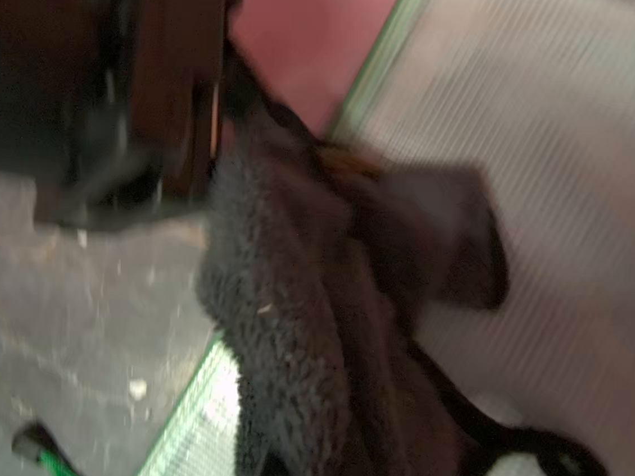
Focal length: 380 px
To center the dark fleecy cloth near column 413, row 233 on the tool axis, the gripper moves 4.1 cm to the right and 0.7 cm up.
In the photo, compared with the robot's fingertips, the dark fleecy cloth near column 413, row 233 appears higher.
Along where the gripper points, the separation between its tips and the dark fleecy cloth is 8.8 cm.
